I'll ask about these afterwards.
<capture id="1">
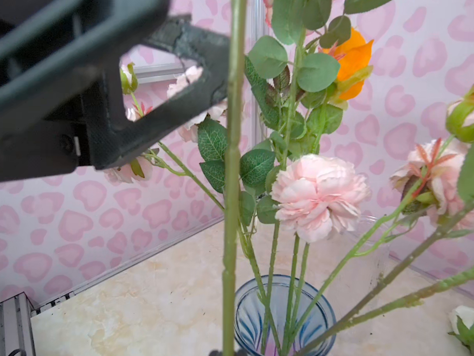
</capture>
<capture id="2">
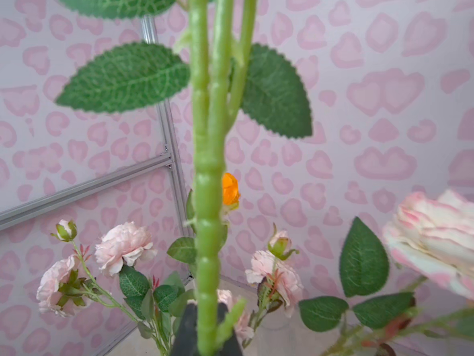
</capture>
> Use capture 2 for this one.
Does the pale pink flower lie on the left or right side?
Left.
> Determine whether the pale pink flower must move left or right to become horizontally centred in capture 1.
Left.
